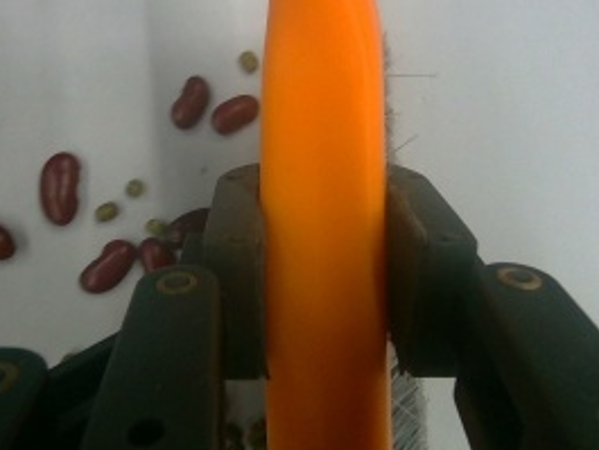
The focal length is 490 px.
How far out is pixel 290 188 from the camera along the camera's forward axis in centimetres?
8.0

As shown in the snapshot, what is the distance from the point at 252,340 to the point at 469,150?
11.5 cm

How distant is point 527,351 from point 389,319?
0.031 metres

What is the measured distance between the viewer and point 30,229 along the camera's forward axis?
11.4 centimetres

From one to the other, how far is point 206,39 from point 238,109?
21 mm

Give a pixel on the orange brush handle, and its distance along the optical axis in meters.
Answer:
[324,168], 0.078 meters

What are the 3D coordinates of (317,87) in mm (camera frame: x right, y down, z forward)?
(3, -21, 75)

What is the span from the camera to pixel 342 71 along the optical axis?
0.247ft

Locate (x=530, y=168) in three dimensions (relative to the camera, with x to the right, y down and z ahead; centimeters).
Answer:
(8.0, -2.0, 17.4)

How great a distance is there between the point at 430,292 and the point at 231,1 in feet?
0.329

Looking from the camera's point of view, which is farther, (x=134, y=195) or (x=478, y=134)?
(x=478, y=134)

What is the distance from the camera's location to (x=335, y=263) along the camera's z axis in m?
0.081

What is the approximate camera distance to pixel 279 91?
0.254 ft

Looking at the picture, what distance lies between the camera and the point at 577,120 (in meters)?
0.184

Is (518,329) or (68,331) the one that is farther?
(68,331)

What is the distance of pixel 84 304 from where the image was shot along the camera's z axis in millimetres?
118

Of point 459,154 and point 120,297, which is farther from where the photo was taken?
point 459,154

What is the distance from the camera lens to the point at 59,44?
11.7 centimetres
